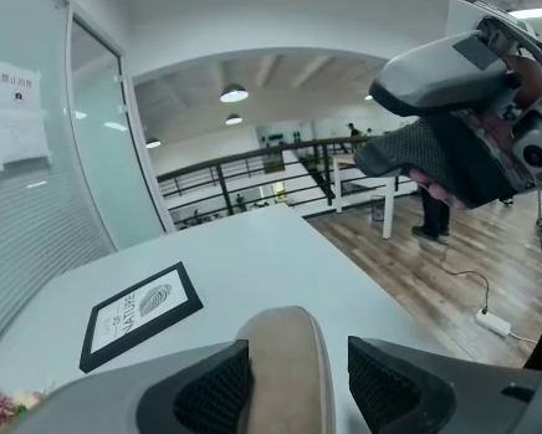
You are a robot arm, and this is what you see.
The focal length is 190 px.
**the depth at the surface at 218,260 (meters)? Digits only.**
0.355

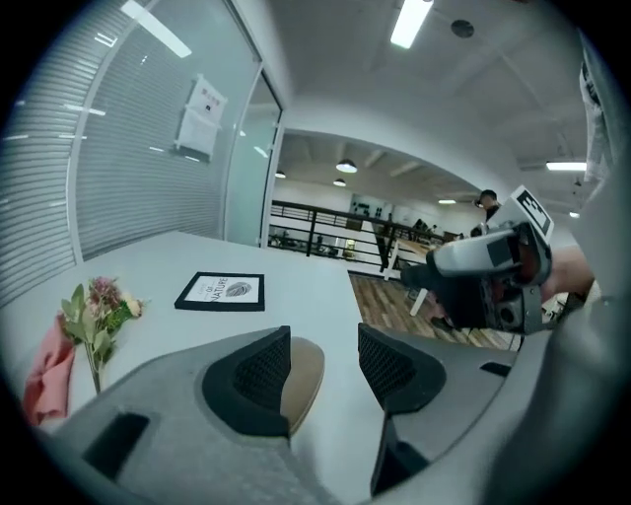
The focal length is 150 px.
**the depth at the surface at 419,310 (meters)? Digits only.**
1.669

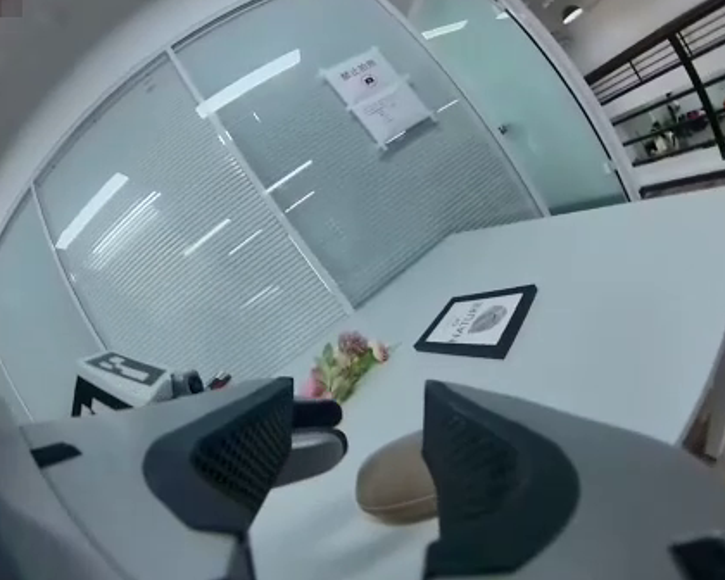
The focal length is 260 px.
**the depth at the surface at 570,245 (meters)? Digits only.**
0.419

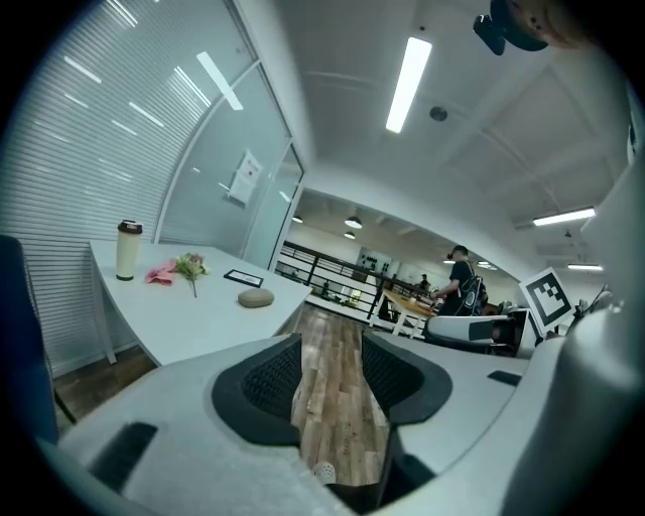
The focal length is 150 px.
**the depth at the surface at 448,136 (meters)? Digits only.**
1.832

